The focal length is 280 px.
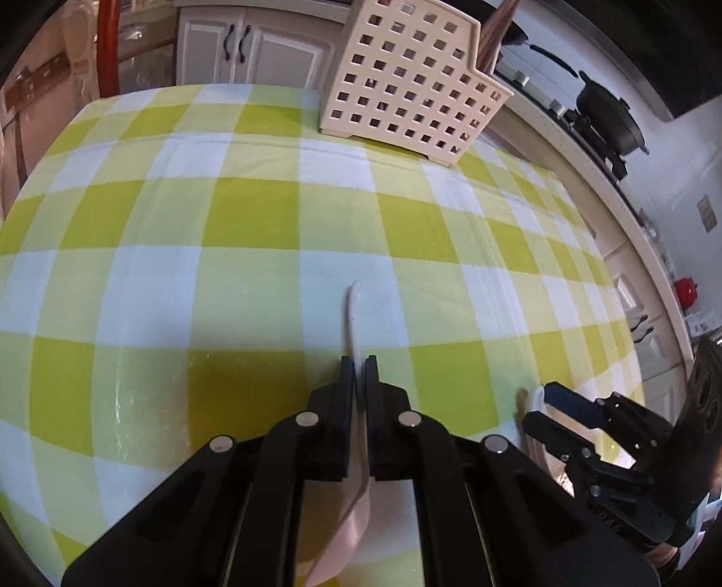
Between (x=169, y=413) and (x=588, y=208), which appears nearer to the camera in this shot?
(x=169, y=413)

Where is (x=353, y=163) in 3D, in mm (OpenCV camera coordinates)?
(-5, -106, 203)

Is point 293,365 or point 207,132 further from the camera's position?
point 207,132

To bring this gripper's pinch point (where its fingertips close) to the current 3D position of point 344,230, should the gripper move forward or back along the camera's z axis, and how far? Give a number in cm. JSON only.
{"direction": "forward", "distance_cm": 3.9}

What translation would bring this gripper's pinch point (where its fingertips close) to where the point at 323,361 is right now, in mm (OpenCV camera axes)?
(-17, -4, 0)

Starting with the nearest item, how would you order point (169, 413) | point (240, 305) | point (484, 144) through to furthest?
point (169, 413)
point (240, 305)
point (484, 144)

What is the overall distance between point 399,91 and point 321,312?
182mm

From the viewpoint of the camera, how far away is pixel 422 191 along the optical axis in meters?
0.217

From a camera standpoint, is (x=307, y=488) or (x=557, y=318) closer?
(x=307, y=488)

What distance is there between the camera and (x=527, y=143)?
41.4cm

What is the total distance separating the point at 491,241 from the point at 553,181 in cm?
36.4

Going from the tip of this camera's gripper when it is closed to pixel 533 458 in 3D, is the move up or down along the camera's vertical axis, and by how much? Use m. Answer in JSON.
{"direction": "down", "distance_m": 0.076}

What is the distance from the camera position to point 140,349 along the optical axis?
10.0cm

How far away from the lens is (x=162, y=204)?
0.440 feet

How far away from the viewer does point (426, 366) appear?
148mm

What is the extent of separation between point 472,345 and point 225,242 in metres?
0.161

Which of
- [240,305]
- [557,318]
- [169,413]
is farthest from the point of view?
[557,318]

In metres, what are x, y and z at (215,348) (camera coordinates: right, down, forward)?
(-0.067, 0.024, 0.115)

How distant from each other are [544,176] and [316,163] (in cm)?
44.8

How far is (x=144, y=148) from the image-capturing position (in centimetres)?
14.5

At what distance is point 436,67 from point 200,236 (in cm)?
20.5

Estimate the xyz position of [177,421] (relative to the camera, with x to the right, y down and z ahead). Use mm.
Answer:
(-81, 55, 94)

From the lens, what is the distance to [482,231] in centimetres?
22.3

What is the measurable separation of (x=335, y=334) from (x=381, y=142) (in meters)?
0.193

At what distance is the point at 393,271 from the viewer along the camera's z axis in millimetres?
169

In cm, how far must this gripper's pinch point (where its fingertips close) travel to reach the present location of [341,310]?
3.3

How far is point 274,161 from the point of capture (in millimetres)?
178
